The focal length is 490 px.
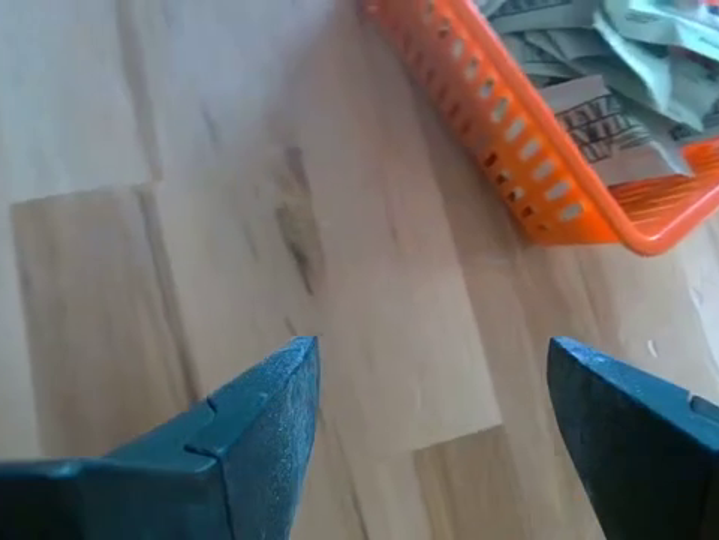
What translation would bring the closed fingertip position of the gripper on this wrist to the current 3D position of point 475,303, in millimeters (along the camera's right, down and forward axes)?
(22, -8, 56)

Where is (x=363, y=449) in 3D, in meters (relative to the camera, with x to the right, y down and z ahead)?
(0.001, 0.055, 0.150)

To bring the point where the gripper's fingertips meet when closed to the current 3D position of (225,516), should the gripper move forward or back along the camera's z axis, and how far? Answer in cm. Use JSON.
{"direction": "back", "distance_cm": 4.7}

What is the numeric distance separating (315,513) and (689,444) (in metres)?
0.112

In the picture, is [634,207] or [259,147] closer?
[634,207]

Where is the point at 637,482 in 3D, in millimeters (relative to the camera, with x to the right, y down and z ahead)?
(43, 33, 71)

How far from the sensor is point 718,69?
0.146 meters

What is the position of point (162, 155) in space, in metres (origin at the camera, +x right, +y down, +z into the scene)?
(-0.063, -0.037, 0.161)

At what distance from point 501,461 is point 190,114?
0.152 metres

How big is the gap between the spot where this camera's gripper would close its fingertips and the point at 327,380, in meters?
0.055

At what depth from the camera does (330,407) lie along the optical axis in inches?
5.95

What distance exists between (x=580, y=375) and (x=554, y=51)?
108 mm

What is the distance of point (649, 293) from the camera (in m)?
0.173

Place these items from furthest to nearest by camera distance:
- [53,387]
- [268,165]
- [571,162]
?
[268,165] > [53,387] > [571,162]

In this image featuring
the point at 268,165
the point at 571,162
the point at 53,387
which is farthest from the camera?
the point at 268,165

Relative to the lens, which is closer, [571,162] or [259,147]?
[571,162]

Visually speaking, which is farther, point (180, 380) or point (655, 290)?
point (655, 290)

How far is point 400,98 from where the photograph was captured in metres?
0.177

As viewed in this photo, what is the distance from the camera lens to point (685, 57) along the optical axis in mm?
146

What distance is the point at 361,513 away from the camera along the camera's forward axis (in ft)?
0.478

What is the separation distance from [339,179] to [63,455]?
0.115m

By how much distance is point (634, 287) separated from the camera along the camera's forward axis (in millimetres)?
173

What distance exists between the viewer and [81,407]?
0.469 ft

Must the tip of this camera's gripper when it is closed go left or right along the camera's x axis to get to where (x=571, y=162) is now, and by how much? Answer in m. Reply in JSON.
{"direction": "right", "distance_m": 0.034}

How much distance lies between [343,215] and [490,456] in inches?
3.63

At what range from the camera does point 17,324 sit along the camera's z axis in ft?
0.477

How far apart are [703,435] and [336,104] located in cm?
14.8
